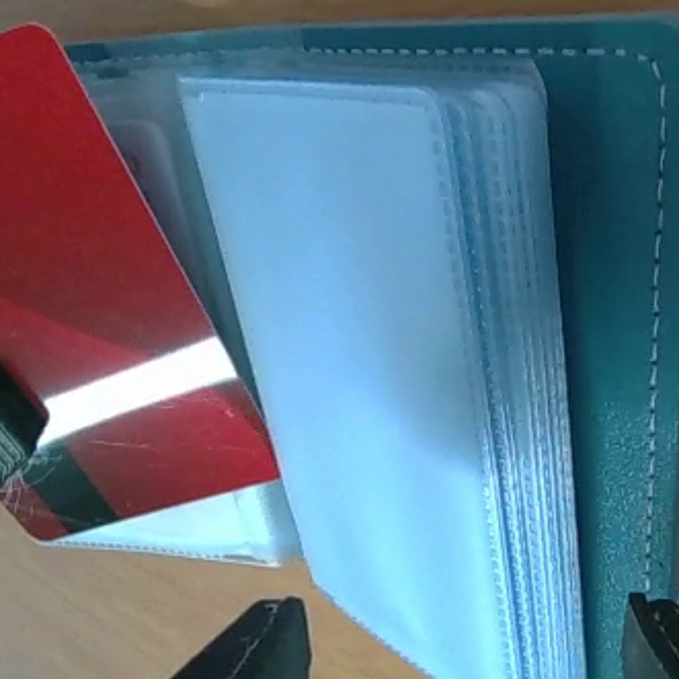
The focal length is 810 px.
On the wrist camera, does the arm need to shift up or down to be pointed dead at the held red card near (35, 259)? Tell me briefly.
Up in the wrist-cam view.

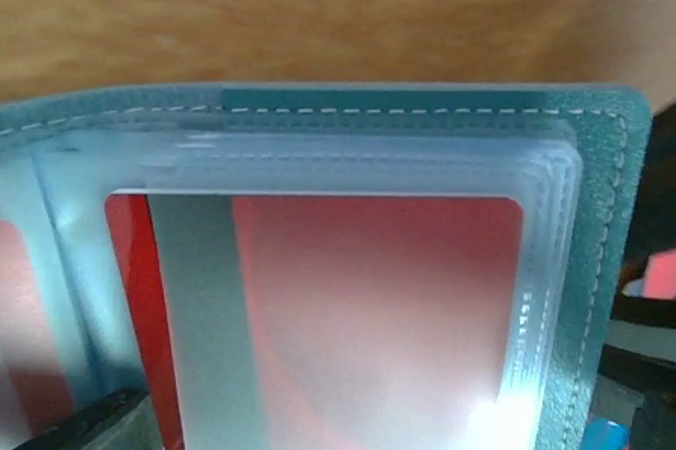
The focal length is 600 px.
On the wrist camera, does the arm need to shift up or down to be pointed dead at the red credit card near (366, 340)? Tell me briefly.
Up in the wrist-cam view.

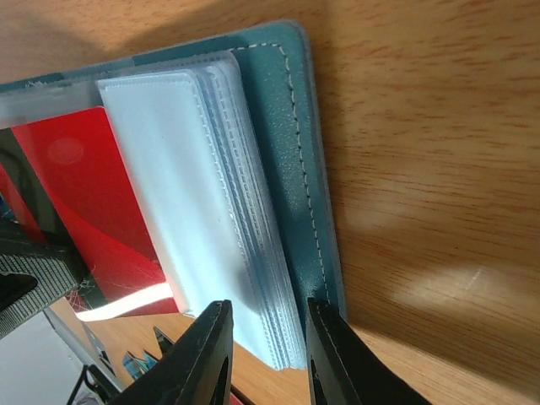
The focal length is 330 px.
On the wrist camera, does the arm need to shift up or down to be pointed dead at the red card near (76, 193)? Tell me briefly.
Up in the wrist-cam view.

